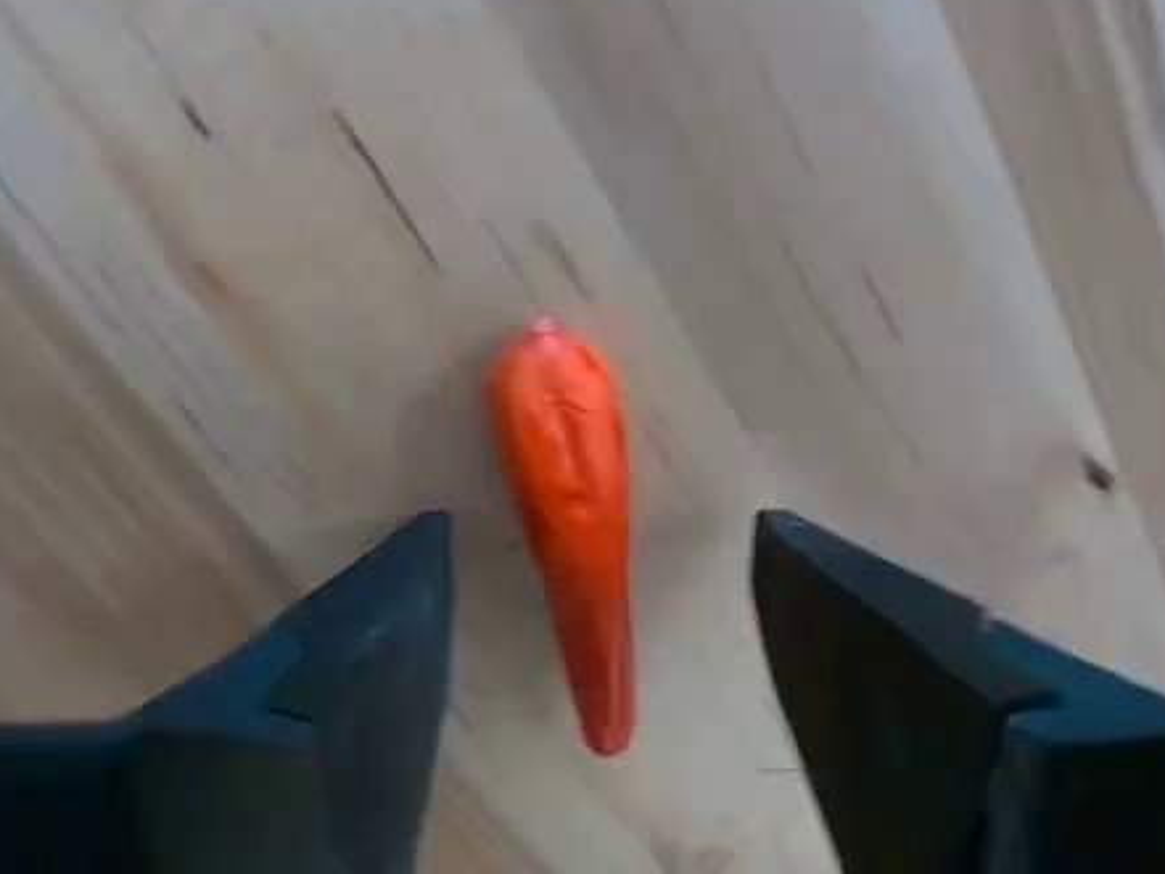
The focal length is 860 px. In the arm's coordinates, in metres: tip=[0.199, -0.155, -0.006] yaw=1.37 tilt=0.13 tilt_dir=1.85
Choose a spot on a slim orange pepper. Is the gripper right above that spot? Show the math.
Slim orange pepper: at (556, 386)
Going straight down, the gripper lands at: (623, 546)
Gap right in the picture ~ -0.009 m
Gap up in the picture ~ 0.023 m
Picture right, in the arm's axes = (cos(yaw), sin(yaw)) = (cos(1.37), sin(1.37)) = (0.199, 0.980)
Picture up, in the arm's axes = (-sin(yaw), cos(yaw)) = (-0.980, 0.199)
Move = gap right * picture right + gap up * picture up = -0.009 * (0.199, 0.980) + 0.023 * (-0.980, 0.199) = (-0.024, -0.004) m
Goal = tip + move = (0.199, -0.155) + (-0.024, -0.004) = (0.175, -0.159) m
Distance to move = sqrt((-0.024)**2 + (-0.004)**2) = 0.024 m
Lined up (within 0.02 m)? 0.024 >= 0.02, so no
